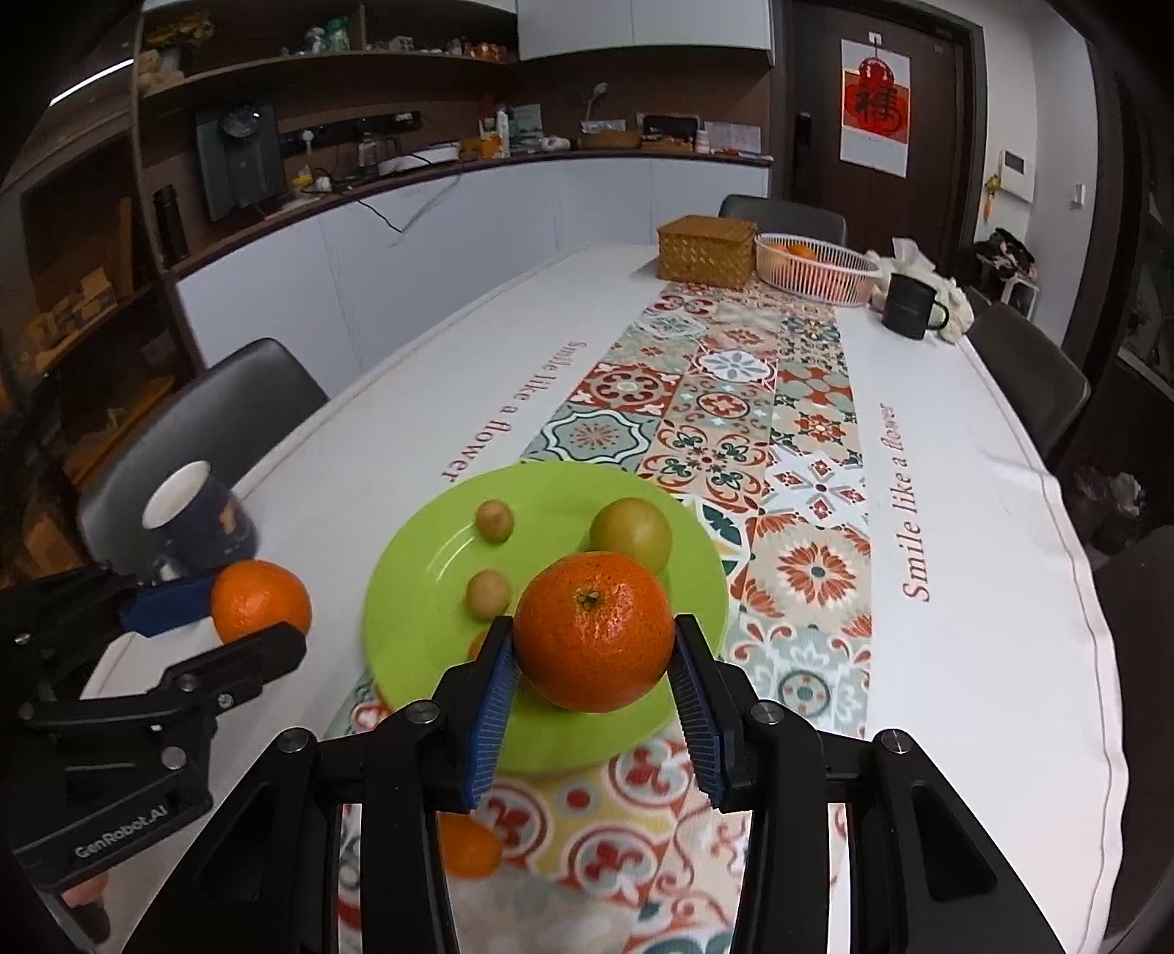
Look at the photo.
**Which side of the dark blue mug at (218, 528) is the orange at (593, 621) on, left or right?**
Right

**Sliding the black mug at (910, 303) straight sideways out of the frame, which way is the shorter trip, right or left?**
Right

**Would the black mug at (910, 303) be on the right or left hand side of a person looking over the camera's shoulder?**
Right

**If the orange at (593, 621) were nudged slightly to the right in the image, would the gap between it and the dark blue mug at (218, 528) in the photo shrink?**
No

